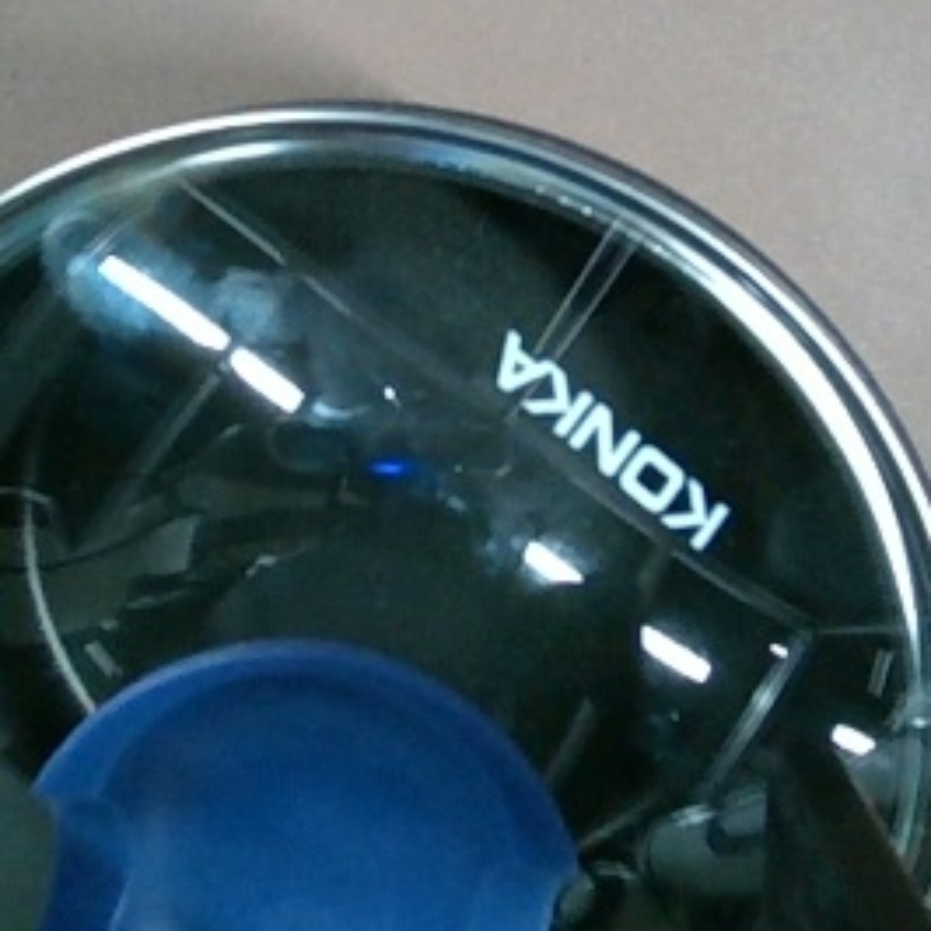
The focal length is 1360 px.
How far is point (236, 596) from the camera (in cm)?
20.3
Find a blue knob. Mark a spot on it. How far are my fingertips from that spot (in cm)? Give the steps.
Where the fingertips would meet: pixel (370, 822), depth ≈ 16.4 cm
Blue knob: pixel (274, 799), depth ≈ 14.2 cm
Forward = object depth − fingertip depth = 14.2 − 16.4 = -2.2 cm
Right of the fingertips ≈ -0.9 cm
Down from the fingertips ≈ -1.1 cm
Distance = √(forward² + right² + down²) = √((-2.2)² + (-0.9)² + (-1.1)²) = 2.6 cm
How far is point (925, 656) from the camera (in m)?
0.178
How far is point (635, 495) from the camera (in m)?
0.189
